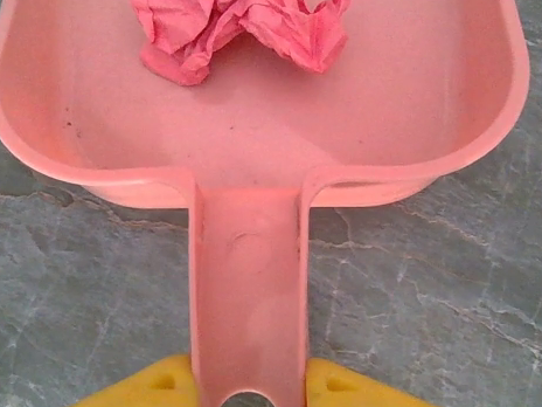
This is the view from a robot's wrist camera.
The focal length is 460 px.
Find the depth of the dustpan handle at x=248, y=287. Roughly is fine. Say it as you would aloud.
Ninety-one millimetres
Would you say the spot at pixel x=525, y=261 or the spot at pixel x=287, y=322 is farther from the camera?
The spot at pixel x=525, y=261
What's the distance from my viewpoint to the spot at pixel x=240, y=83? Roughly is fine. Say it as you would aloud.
One hundred forty millimetres
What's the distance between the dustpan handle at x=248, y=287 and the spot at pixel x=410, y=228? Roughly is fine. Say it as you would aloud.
Sixty-two millimetres
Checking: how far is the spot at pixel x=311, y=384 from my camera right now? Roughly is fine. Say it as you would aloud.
Seventy-seven millimetres
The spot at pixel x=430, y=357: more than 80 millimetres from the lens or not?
Yep
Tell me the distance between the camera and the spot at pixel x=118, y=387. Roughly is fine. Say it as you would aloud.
Seventy-four millimetres
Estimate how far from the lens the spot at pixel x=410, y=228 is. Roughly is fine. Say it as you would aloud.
One hundred thirty-three millimetres
